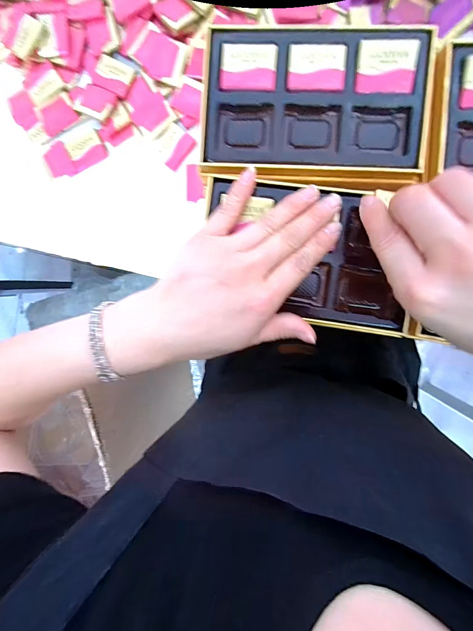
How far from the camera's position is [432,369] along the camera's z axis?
1023 millimetres

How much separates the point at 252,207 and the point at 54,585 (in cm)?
23.8

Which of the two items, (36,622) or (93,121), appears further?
(93,121)

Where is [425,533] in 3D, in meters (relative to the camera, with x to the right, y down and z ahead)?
(0.099, 0.114, 0.153)

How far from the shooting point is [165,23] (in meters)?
0.291

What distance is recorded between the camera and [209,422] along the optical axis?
0.764ft

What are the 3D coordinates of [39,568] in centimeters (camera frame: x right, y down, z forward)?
(-9.0, 11.5, 13.3)

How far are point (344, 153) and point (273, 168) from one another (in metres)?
0.057

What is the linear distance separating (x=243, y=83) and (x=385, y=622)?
1.062 ft

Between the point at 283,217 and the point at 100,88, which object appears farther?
the point at 100,88

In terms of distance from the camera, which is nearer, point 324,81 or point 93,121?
point 324,81

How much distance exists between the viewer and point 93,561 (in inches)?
5.47

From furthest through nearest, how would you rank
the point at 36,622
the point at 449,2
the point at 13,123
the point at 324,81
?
1. the point at 13,123
2. the point at 449,2
3. the point at 324,81
4. the point at 36,622

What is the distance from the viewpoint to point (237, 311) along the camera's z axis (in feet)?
0.625

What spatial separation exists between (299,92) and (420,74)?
0.084m

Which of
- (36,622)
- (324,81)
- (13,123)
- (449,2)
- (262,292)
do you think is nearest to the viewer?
(36,622)

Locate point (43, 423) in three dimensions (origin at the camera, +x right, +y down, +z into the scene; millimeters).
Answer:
(-541, 303, 821)

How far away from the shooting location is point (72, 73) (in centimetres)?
31.5

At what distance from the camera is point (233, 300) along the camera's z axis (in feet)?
0.618

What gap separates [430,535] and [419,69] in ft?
0.964

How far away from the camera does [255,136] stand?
223mm

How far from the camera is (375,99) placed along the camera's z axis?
211 millimetres

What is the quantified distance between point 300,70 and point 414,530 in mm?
301
